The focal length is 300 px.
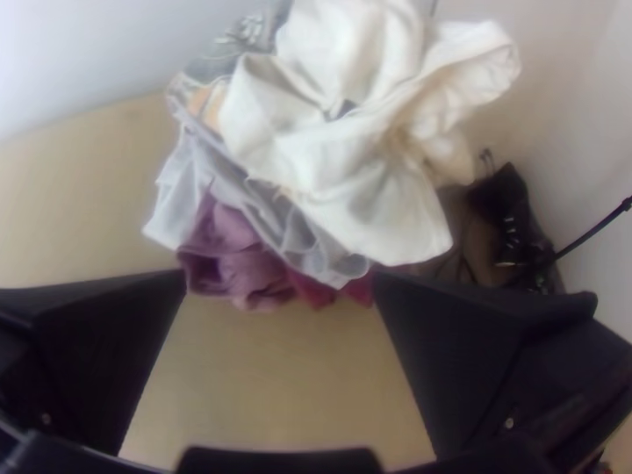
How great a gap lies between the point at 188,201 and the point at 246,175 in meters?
0.109

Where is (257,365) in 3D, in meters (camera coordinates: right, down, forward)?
(-0.050, 0.119, 0.255)

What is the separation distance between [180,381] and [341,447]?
0.525 ft

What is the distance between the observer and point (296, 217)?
20.2 centimetres

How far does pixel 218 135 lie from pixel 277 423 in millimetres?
251

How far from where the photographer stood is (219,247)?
232 mm

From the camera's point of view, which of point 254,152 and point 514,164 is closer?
point 254,152

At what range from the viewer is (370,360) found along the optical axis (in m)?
0.269

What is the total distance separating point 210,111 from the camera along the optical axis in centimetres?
20.6

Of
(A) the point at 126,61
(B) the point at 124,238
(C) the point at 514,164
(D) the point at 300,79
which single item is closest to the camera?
(D) the point at 300,79

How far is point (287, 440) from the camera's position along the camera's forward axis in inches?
8.97

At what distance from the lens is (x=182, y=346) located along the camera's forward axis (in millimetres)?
251

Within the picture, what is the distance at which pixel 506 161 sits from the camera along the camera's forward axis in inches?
54.44

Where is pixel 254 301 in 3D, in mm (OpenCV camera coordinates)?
(-51, 56, 249)

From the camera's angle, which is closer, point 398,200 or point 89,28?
point 398,200

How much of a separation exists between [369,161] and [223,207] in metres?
0.128

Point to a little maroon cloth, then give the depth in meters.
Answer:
[314, 284], 0.227 meters

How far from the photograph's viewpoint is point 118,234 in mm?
287
